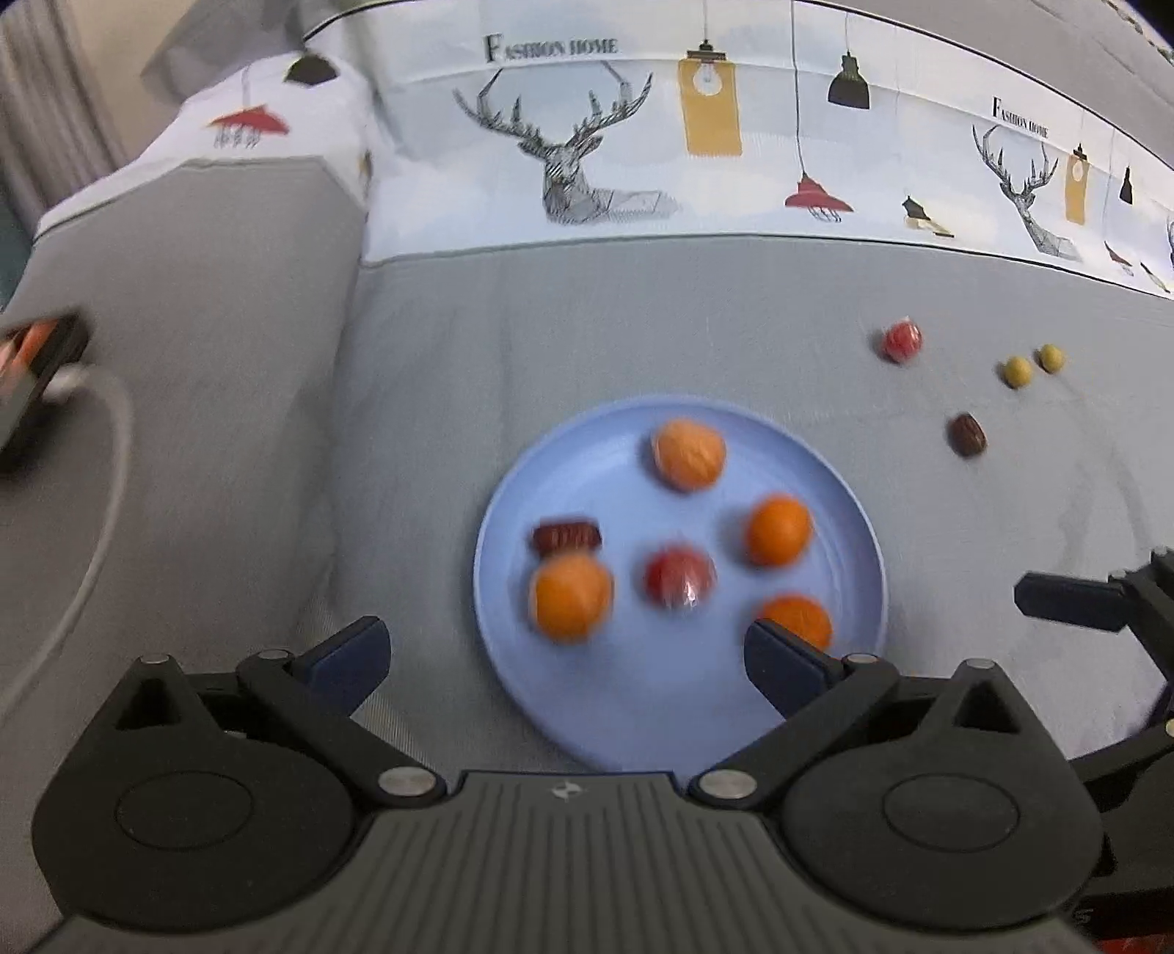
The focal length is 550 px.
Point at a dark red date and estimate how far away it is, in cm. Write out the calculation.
Position in the image: (566, 536)
Endpoints: (530, 542), (599, 530)
Span in the image = √((599 − 530)² + (542 − 530)²) = 70 px
Real span ≈ 3.3 cm
Distance from the camera = focal length × real span / span in the image = 550 × 3.3 / 70 = 25.9 cm
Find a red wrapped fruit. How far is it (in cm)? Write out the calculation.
Position in the image: (679, 578)
Endpoints: (642, 576), (715, 576)
Span in the image = 715 − 642 = 73 px
Real span ≈ 3.4 cm
Distance from the camera = focal length × real span / span in the image = 550 × 3.4 / 73 = 25.6 cm
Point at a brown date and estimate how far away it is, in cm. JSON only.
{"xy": [967, 435], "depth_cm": 29.0}
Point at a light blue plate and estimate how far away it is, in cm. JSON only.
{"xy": [661, 712], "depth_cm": 22.1}
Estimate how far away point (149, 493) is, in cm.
14.5
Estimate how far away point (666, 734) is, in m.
0.216
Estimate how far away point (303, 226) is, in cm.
26.1
